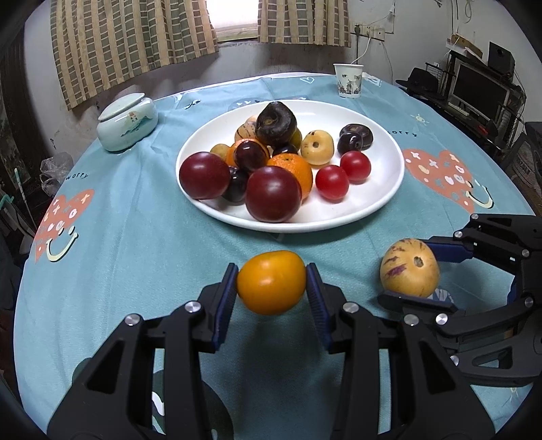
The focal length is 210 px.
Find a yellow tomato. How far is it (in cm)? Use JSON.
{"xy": [271, 282], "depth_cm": 10.0}
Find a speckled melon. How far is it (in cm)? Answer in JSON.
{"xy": [410, 267], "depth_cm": 10.5}
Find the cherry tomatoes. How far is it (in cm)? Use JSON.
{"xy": [333, 182], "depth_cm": 17.3}
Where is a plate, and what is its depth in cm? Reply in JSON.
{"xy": [379, 203], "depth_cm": 14.5}
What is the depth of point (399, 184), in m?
0.157
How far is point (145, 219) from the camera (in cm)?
19.0
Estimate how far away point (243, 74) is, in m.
0.881
